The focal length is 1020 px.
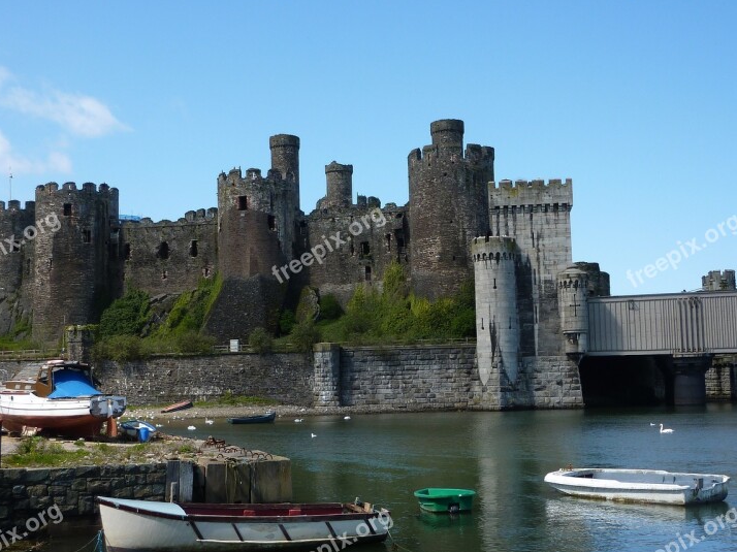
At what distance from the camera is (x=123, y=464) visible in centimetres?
2072

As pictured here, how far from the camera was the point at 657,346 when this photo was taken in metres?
57.1

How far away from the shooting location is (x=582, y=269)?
58066 millimetres

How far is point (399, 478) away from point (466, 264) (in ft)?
108

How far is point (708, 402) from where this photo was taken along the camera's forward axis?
68.2 metres

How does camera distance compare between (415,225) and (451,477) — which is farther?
(415,225)

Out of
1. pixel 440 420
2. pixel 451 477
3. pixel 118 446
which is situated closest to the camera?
pixel 118 446

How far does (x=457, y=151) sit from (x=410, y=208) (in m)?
4.86

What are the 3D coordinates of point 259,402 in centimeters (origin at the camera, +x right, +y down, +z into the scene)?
(-624, 727, 5861)

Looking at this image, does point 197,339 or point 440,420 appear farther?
point 197,339

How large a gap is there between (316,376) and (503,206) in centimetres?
1420

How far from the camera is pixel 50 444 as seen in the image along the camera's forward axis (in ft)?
76.3

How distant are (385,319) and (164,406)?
14.3m

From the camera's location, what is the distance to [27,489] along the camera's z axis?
19798mm

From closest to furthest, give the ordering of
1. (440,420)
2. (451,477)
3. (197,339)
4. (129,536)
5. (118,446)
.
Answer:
1. (129,536)
2. (118,446)
3. (451,477)
4. (440,420)
5. (197,339)

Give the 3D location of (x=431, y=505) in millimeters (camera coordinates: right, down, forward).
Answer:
(1494, 5394, 24106)

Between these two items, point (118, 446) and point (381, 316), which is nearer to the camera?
point (118, 446)

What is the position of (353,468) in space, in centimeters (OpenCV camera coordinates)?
(-47, 609, 3227)

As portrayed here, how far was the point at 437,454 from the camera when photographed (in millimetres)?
35673

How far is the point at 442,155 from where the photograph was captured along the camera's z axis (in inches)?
2452

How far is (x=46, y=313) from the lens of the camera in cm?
6678

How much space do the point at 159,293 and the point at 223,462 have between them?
49346 mm

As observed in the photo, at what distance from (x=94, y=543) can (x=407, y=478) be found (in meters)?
12.1
